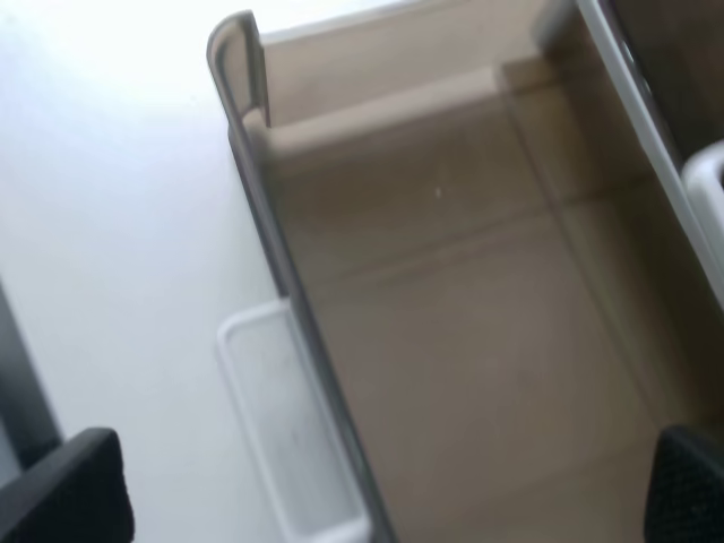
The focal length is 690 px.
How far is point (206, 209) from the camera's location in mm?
340

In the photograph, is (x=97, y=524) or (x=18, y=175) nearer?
(x=97, y=524)

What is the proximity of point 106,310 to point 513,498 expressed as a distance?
0.217m

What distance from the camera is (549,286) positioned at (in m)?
0.361

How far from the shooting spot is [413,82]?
1.186 ft

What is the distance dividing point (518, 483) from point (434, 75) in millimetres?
213

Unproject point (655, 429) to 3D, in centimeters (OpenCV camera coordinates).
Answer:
(14.9, 8.0, 35.7)

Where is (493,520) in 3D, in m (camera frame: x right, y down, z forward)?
(0.063, 0.121, 0.340)

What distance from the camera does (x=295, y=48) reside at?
11.90 inches

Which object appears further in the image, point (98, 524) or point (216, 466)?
point (216, 466)

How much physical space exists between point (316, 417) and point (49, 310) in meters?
0.135

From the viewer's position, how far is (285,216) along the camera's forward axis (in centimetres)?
34.4

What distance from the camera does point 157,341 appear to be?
0.330 m

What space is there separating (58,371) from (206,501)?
0.092 meters

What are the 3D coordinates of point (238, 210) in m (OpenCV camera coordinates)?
(-0.063, -0.031, 0.342)

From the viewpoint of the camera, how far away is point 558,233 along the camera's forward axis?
36.5cm

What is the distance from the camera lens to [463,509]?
338 millimetres

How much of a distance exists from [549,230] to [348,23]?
0.491 feet

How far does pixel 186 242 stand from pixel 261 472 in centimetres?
11.6

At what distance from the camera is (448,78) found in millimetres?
369
